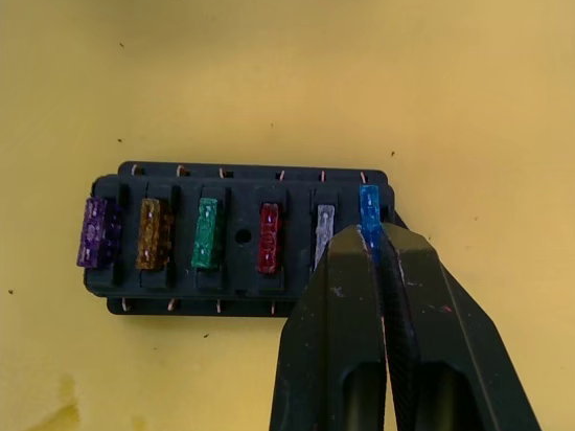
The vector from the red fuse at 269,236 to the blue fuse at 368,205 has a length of 3.2 centimetres.
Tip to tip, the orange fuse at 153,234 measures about 2.1 centimetres.
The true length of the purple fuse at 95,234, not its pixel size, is 2.0 centimetres.
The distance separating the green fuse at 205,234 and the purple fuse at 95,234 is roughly 3.2 centimetres.
